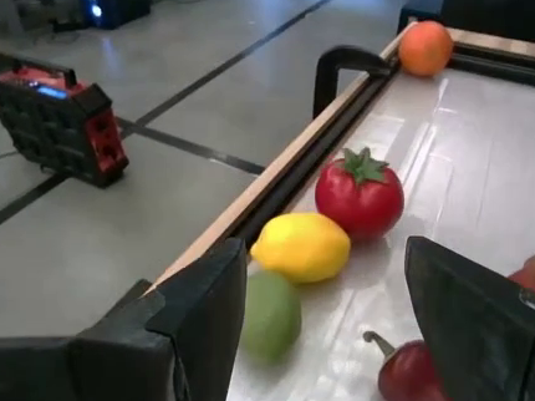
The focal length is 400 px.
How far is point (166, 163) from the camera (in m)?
1.796
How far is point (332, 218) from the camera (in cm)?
30.9
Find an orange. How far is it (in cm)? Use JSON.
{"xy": [423, 50], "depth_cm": 54.6}
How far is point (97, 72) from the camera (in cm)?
247.8
